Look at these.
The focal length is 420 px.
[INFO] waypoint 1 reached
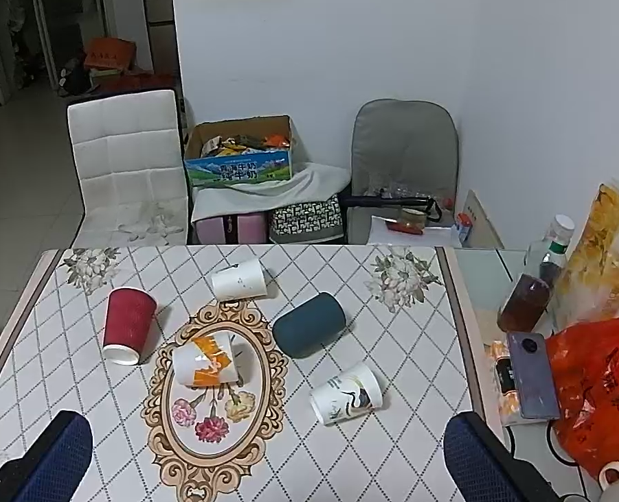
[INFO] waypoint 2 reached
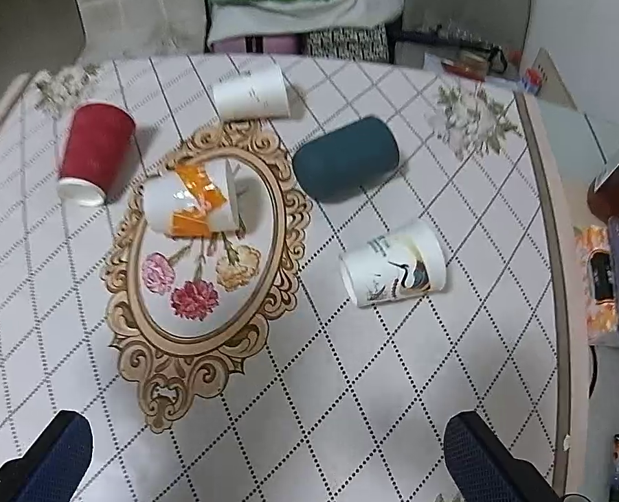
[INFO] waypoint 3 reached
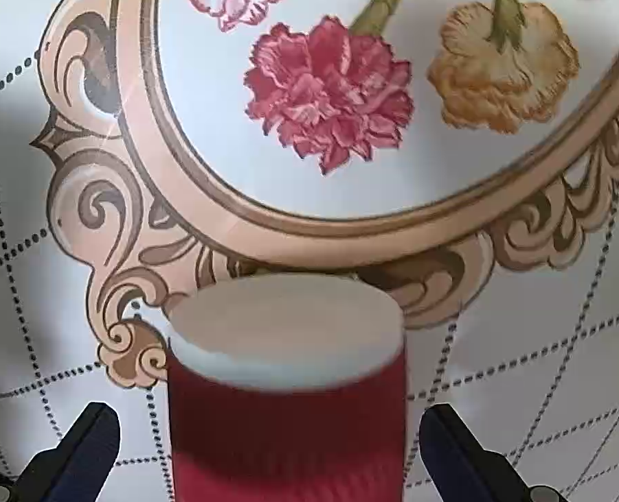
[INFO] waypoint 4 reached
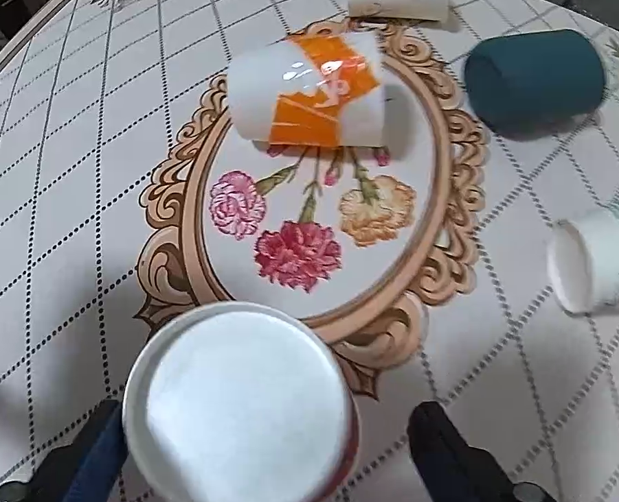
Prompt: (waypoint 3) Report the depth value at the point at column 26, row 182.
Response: The depth is 13.9 cm.

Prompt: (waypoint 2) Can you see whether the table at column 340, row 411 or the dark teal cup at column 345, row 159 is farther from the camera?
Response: The dark teal cup is further.

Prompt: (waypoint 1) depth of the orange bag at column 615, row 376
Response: It's about 47.3 cm away.

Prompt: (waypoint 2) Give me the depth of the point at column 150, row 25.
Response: Its depth is about 108.6 cm.

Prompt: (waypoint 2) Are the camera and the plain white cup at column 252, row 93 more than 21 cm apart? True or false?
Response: True

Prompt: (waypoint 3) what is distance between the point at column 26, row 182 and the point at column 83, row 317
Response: Looks like 6.3 cm.

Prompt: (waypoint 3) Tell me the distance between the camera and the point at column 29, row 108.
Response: About 12.9 cm.

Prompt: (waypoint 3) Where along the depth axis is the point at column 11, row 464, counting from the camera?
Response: Roughly 19.9 cm from the viewpoint.

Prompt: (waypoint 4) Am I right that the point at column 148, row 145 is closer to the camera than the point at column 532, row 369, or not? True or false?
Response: False

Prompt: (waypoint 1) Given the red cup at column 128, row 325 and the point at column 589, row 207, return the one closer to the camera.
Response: That's the red cup at column 128, row 325.

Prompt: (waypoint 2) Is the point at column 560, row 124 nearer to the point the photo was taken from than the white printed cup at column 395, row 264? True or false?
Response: False

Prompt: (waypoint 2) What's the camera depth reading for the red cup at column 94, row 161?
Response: The camera is 41.6 cm from the red cup at column 94, row 161.

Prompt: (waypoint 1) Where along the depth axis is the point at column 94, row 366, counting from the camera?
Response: The camera is 62.7 cm from the point at column 94, row 366.

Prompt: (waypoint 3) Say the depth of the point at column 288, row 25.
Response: Its depth is about 12.5 cm.

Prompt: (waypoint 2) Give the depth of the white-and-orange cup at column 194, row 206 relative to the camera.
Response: Its depth is about 37.6 cm.

